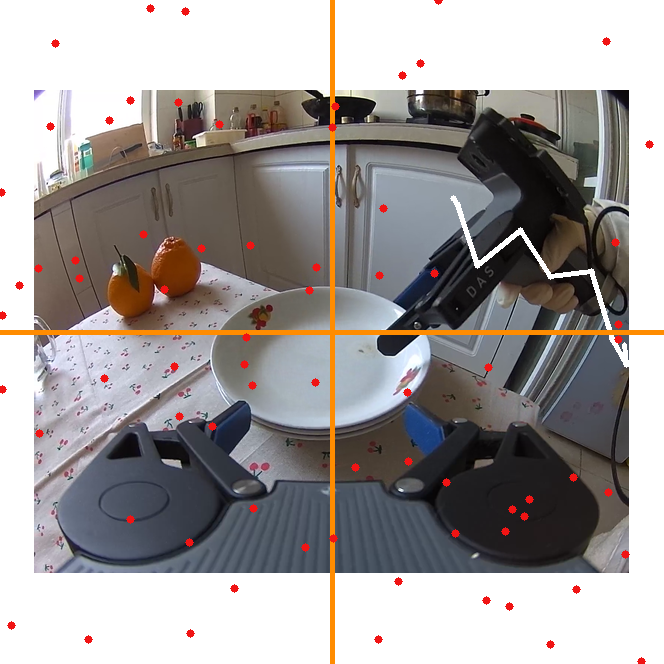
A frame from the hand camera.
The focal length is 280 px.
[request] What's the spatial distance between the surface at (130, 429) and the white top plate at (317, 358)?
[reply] about 185 mm
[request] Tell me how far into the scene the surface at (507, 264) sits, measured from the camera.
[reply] about 131 mm
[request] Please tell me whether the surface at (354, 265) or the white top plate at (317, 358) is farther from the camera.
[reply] the surface at (354, 265)
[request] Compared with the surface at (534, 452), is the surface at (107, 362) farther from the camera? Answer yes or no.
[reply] yes
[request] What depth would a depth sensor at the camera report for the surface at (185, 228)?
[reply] about 1007 mm
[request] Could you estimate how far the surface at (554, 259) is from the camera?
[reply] about 141 mm
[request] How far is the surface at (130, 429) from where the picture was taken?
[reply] about 78 mm
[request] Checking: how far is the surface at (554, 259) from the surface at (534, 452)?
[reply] about 152 mm
